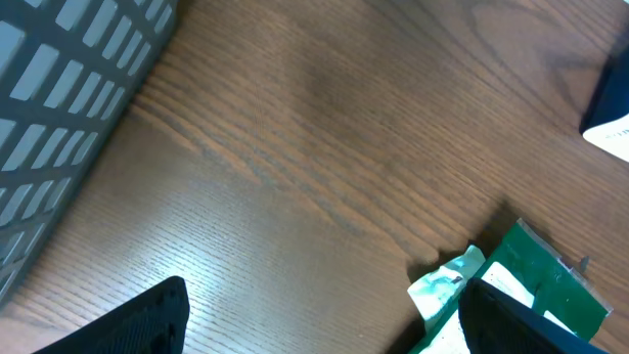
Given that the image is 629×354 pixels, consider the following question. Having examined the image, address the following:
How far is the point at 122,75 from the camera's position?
22.7cm

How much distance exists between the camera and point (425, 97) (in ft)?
1.043

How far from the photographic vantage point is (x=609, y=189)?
0.349m

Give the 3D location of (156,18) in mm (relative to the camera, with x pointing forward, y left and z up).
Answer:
(233, 110, 111)

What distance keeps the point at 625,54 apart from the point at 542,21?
9.9cm

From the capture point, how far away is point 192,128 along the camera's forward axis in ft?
0.949

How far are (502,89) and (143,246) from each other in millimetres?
370

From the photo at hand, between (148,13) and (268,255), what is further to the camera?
(268,255)

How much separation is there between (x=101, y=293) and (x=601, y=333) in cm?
50.4

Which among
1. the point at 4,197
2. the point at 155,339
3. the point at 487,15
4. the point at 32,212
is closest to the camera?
the point at 155,339

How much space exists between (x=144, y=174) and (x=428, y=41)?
28.7cm

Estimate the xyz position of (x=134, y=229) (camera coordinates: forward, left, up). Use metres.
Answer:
(0.285, 0.154, -0.045)

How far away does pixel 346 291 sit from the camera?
31.1cm

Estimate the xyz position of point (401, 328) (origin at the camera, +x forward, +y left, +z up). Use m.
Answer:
(0.319, -0.085, -0.148)

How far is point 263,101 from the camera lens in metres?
0.297

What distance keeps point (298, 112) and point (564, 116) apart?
27.9cm

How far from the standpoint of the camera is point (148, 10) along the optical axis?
0.705 ft

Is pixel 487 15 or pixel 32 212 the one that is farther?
pixel 487 15

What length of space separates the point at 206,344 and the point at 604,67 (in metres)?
0.490

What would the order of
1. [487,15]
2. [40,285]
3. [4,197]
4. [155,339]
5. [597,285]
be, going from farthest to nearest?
1. [597,285]
2. [487,15]
3. [40,285]
4. [4,197]
5. [155,339]

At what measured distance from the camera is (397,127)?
0.314 meters

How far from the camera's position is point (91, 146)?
0.798 ft

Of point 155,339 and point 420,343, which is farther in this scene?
point 420,343
